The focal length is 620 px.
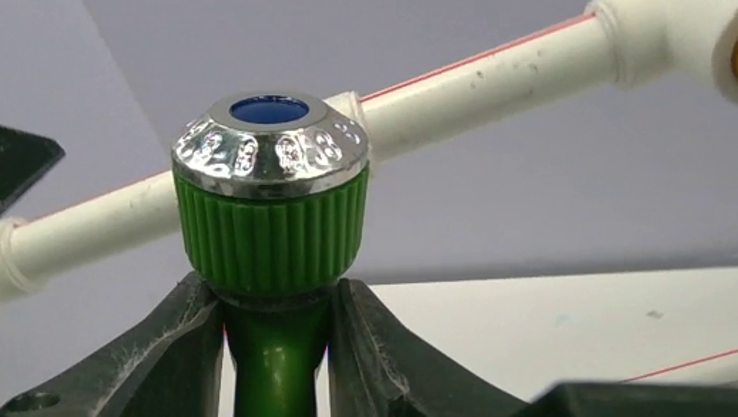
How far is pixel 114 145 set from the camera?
0.762m

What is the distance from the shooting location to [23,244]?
22.8 centimetres

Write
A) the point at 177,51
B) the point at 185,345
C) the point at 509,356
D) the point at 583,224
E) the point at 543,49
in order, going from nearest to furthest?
the point at 185,345 < the point at 543,49 < the point at 509,356 < the point at 583,224 < the point at 177,51

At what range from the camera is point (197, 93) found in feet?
2.536

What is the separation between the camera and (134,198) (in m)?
0.225

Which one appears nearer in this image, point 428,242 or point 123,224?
point 123,224

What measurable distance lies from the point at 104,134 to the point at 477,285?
1.644ft

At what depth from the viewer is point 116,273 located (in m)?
0.746

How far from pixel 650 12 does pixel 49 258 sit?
230 millimetres

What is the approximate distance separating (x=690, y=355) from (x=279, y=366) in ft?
1.803

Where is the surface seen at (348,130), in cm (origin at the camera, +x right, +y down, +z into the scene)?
(-0.4, -1.5, 11.6)

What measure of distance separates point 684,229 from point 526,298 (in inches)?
6.66

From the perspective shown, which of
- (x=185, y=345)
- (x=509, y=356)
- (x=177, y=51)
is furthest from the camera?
(x=177, y=51)

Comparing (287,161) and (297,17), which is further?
(297,17)

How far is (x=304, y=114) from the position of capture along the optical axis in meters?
0.118

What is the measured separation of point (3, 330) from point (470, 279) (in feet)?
1.765

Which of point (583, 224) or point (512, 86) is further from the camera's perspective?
point (583, 224)

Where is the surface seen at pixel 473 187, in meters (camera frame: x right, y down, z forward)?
(0.115, -0.024, 0.713)

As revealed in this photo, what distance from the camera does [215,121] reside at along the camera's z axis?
4.45 inches

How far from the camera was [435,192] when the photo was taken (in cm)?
73.4

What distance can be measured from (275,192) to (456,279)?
70.0cm

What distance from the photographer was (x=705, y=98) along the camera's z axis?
58.7 centimetres

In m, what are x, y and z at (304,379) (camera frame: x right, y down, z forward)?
(-0.013, 0.034, 0.121)
